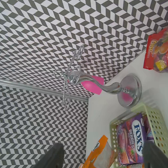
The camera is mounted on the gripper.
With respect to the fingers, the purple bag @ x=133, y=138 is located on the right.
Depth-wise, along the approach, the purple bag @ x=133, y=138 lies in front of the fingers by 7.8 inches.
